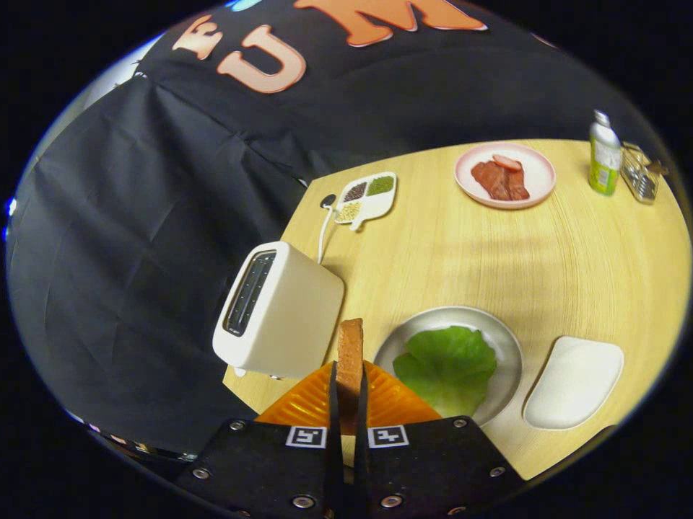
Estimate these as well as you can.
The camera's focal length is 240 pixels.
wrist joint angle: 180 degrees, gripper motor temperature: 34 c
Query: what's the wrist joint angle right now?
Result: the wrist joint is at 180 degrees.
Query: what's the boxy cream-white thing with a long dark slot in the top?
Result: it's a toaster.
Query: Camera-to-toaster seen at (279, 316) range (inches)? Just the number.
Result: 11.9
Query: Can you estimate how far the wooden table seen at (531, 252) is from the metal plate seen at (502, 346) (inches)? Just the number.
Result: 6.4
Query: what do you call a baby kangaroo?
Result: a joey
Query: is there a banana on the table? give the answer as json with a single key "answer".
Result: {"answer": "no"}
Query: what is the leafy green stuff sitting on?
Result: the leafy green stuff is sitting on a round metal-looking plate.
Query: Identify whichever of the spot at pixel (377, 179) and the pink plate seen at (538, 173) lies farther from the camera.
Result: spot at pixel (377, 179)
